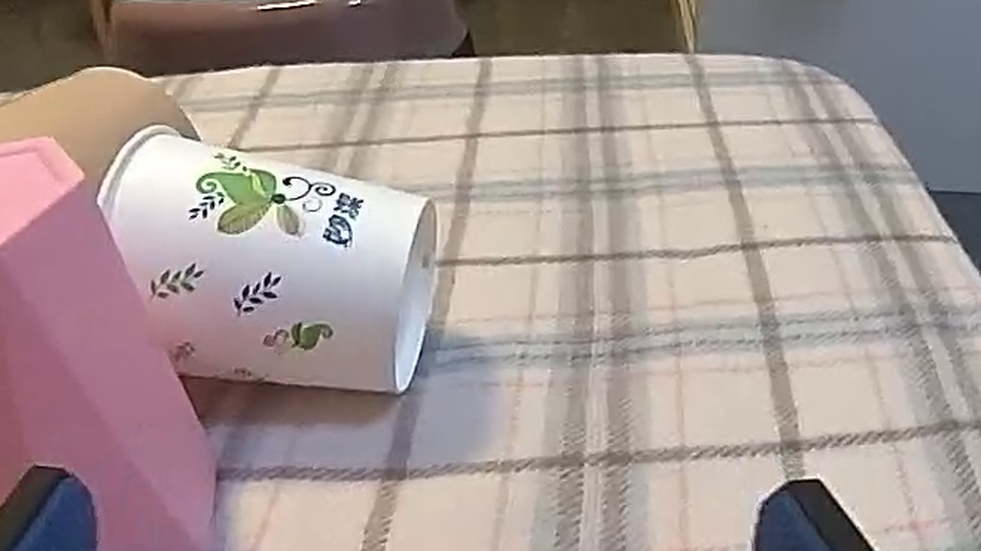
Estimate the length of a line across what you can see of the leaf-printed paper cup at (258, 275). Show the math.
True span ≈ 5.7 cm
Endpoints: (231, 378), (289, 164)
Span in the image = √((289 - 231)² + (378 - 164)²) = 222 px
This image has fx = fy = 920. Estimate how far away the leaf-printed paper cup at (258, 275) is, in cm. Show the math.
Distance from the camera = focal length · true span / span in the image = 920 · 5.7 / 222 = 23.6 cm
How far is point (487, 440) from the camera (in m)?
0.231
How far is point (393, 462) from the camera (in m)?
0.227
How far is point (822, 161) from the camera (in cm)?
33.7
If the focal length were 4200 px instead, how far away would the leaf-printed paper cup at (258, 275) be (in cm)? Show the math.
Distance from the camera = focal length · true span / span in the image = 4200 · 5.7 / 222 = 107.8 cm
